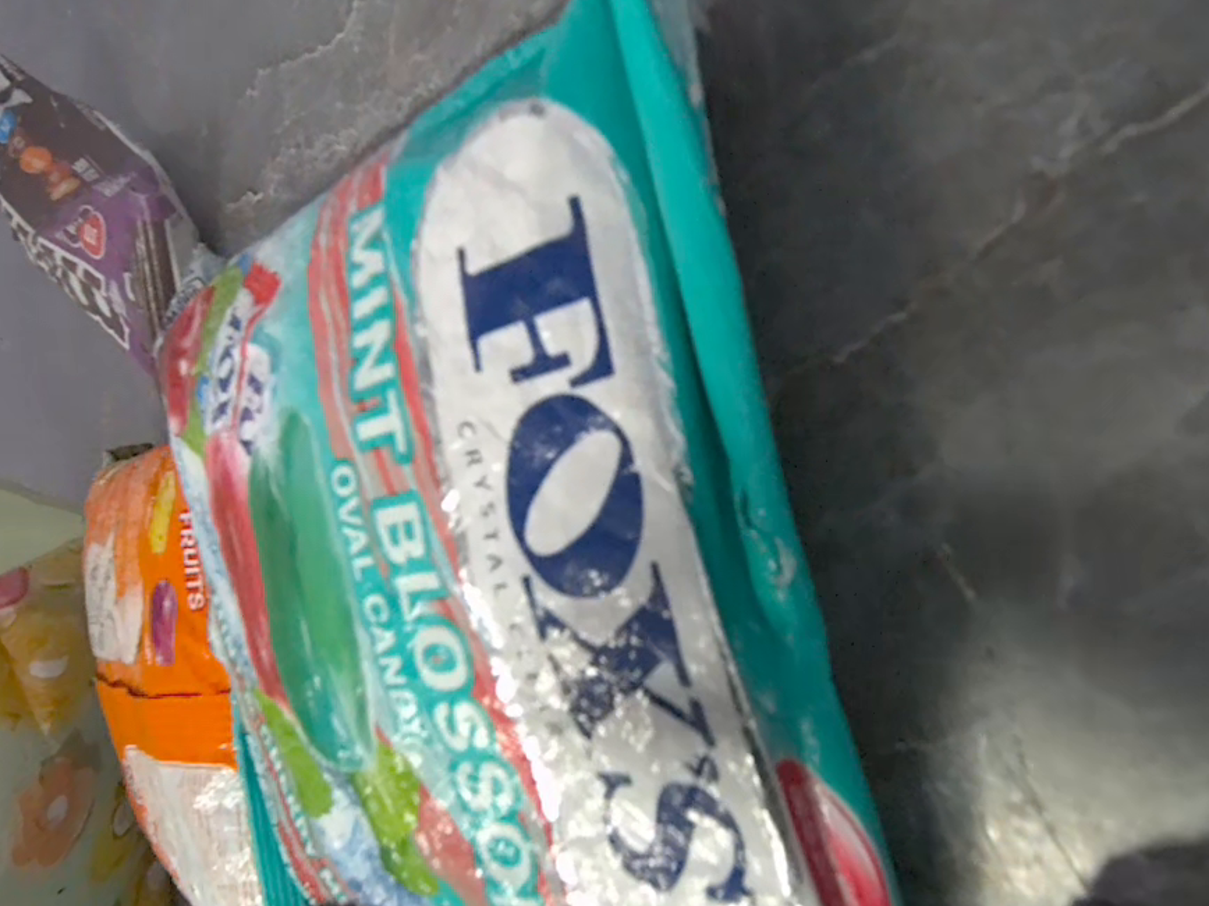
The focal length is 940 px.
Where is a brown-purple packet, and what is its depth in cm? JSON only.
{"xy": [95, 212], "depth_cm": 24.1}
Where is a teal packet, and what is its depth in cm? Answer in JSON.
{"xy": [549, 761], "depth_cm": 11.5}
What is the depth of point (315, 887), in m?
0.168
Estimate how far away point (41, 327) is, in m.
0.419
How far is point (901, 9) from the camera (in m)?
0.095
